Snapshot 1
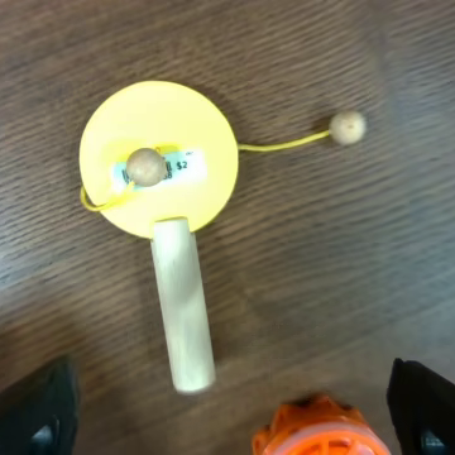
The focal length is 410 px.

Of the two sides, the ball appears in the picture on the left.
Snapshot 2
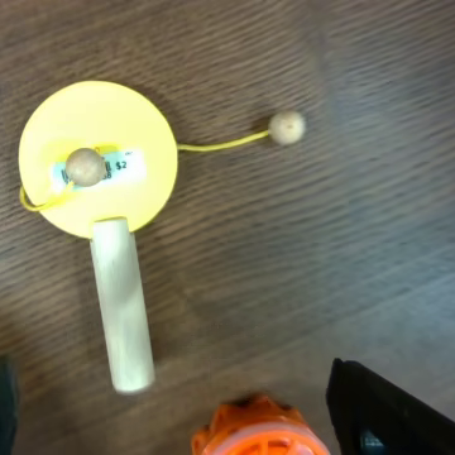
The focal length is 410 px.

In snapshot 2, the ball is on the left.
